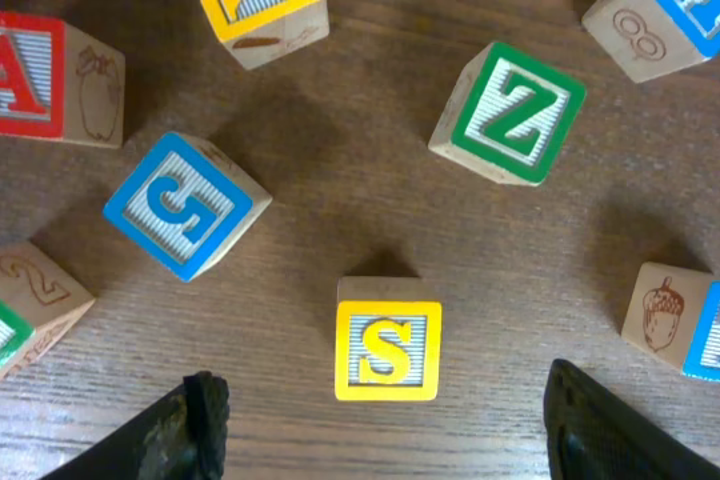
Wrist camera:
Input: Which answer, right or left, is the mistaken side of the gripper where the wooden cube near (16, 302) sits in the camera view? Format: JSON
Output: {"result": "right"}
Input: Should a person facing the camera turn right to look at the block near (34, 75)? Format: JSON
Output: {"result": "yes"}
